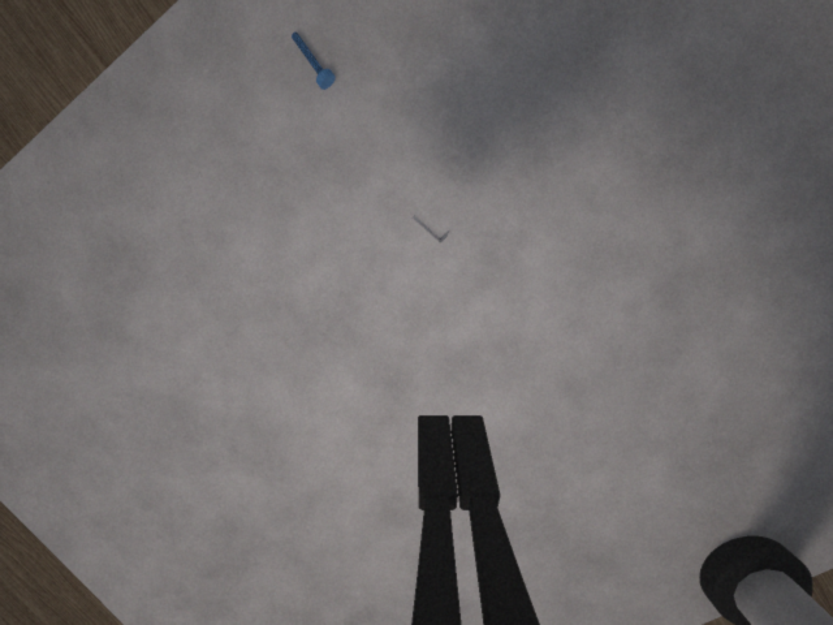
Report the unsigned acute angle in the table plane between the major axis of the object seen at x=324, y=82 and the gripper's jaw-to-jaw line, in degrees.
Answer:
53
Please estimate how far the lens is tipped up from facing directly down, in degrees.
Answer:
12
